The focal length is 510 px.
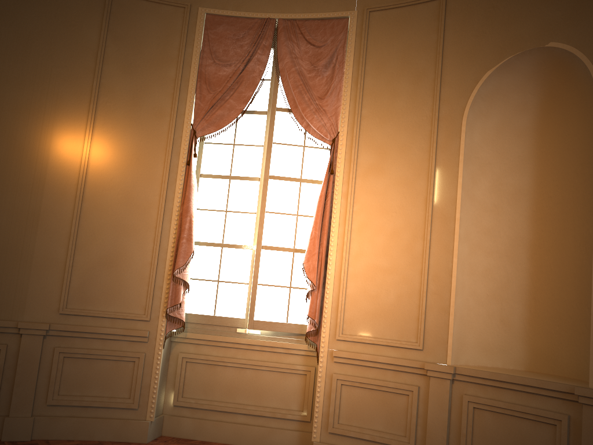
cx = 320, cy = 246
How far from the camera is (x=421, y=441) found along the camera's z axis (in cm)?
367

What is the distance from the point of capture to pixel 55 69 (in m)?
4.24

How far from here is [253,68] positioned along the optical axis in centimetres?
453

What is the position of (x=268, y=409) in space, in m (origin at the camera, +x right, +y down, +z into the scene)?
(-0.44, 1.38, 4.34)

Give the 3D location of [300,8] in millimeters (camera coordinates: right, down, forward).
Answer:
(-178, -2109, 4568)

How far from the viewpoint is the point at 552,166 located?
12.6 ft

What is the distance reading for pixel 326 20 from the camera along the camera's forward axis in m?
4.53

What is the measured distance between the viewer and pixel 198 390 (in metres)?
4.44

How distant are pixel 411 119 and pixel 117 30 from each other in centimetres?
265

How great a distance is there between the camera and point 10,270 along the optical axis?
13.2 feet

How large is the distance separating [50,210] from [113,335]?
3.70 feet

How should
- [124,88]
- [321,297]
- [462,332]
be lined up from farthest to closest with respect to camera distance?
[124,88], [321,297], [462,332]

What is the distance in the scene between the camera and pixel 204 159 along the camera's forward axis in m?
4.71

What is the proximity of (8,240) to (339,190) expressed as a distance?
2.64 meters

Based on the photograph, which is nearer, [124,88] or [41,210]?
[41,210]

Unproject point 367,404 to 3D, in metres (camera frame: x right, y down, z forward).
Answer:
(0.36, 1.21, 3.91)

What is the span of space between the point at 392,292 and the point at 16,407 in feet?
9.86

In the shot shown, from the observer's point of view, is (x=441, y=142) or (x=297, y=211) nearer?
(x=441, y=142)

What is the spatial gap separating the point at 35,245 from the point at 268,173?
6.45ft

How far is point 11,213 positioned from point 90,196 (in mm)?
586

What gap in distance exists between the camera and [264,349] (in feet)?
14.4

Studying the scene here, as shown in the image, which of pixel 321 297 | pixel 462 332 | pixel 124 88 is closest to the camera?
pixel 462 332
